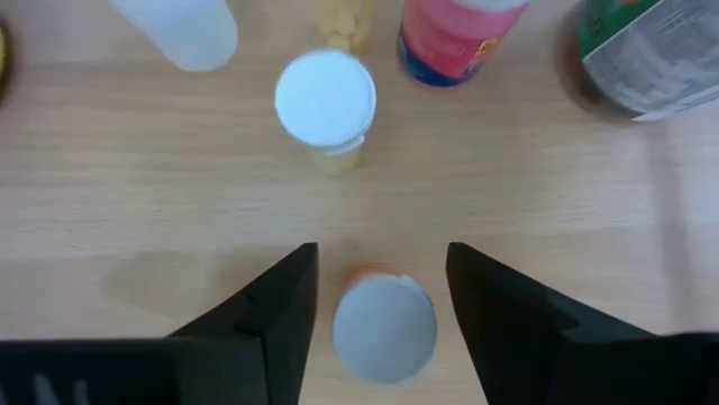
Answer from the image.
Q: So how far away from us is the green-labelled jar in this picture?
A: 12.0 centimetres
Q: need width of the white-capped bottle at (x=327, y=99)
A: 2.6 centimetres
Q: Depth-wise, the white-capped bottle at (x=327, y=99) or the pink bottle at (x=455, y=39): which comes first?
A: the white-capped bottle
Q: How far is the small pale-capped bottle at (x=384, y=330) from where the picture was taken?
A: 8.9 centimetres
